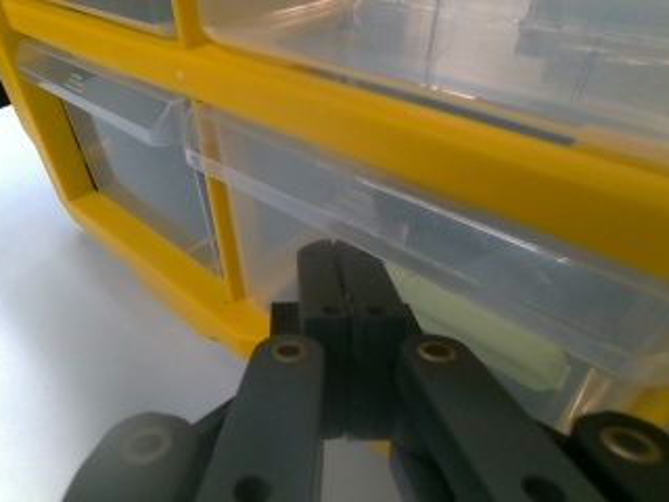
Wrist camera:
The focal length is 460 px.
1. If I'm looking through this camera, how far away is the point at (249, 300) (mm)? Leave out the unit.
172
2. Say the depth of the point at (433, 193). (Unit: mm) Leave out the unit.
82
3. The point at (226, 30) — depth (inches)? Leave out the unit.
4.3
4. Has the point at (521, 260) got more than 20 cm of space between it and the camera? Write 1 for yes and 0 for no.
0
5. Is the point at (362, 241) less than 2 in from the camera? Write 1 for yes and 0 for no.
0
